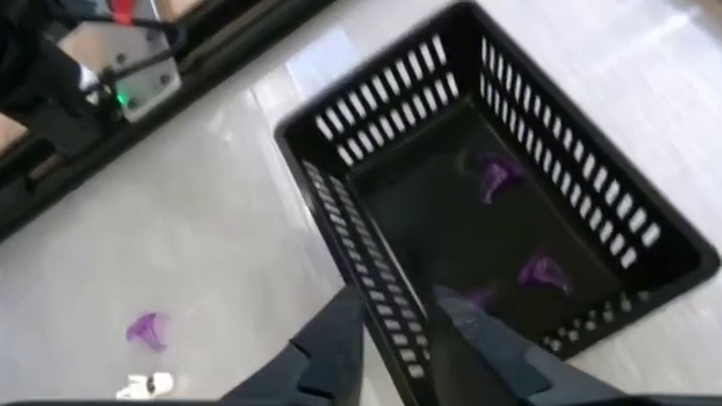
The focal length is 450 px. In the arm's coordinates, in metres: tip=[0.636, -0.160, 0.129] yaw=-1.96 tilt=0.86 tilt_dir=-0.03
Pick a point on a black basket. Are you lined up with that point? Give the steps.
Black basket: at (379, 288)
Spot straight below the gripper: (478, 373)
Error right in the picture: about -0.033 m
Error up in the picture: about 0.032 m
Picture right, in the arm's axes = (cos(yaw), sin(yaw)) = (cos(-1.96), sin(-1.96)) = (-0.379, -0.925)
Picture up, in the arm's axes = (-sin(yaw), cos(yaw)) = (0.925, -0.379)
Move = error right * picture right + error up * picture up = -0.033 * (-0.379, -0.925) + 0.032 * (0.925, -0.379) = (0.042, 0.018) m
New position = tip + move = (0.636, -0.160) + (0.042, 0.018) = (0.678, -0.142) m
Length of the move = sqrt(0.042^2 + 0.018^2) = 0.046 m
Lined up (within 0.02 m)? 0.046 >= 0.02, so no
